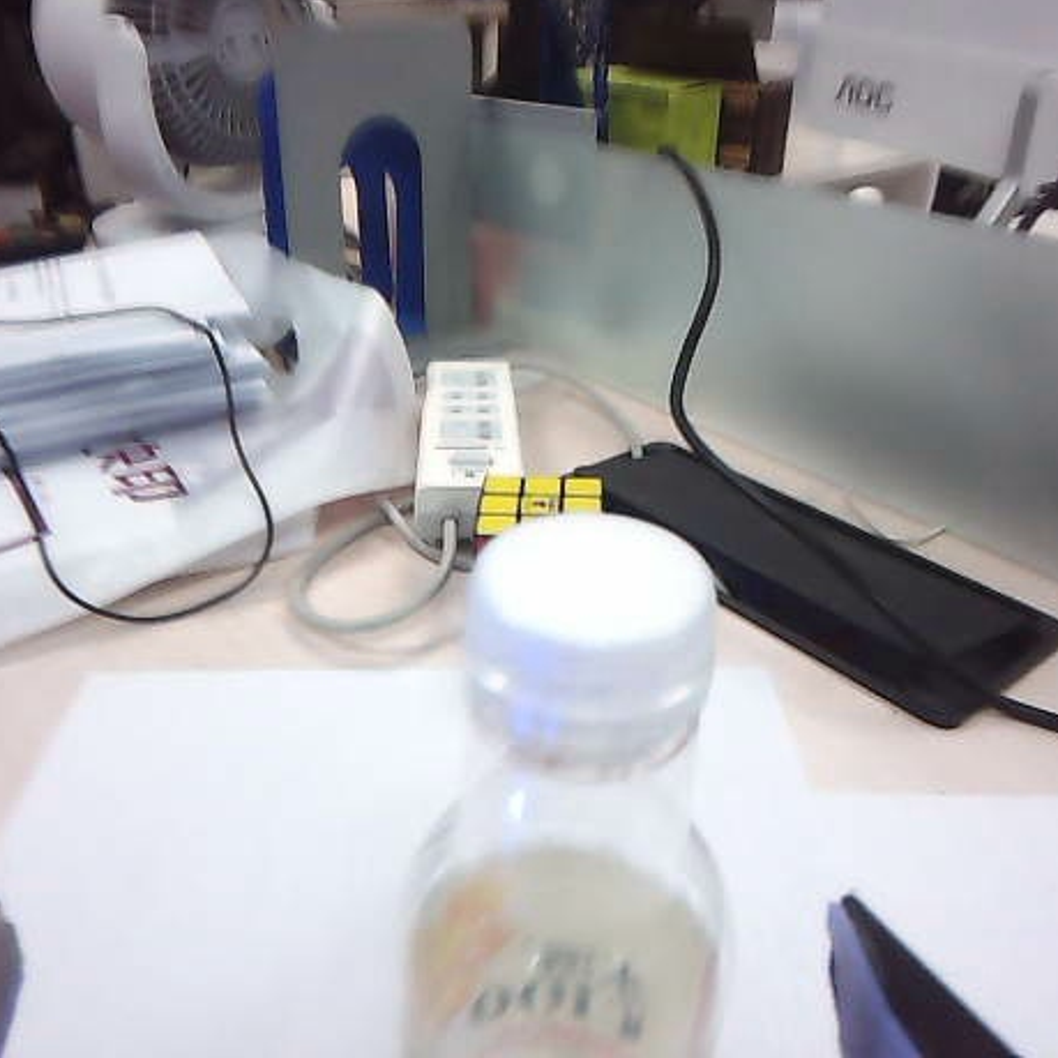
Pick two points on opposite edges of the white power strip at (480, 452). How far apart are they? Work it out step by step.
Real size: about 5.4 cm
Opposite edges: (419, 449), (518, 454)
Size in pixels = sqrt((518 - 419)^2 + (454 - 449)^2) = 99 px
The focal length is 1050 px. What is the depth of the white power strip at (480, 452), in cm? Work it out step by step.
Distance = focal length * real size / size in pixels = 1050 * 5.4 / 99 = 57.3 cm
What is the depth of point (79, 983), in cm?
32.6
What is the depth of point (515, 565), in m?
0.166
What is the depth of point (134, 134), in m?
0.825
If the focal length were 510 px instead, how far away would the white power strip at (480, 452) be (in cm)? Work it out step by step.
Distance = focal length * real size / size in pixels = 510 * 5.4 / 99 = 27.8 cm
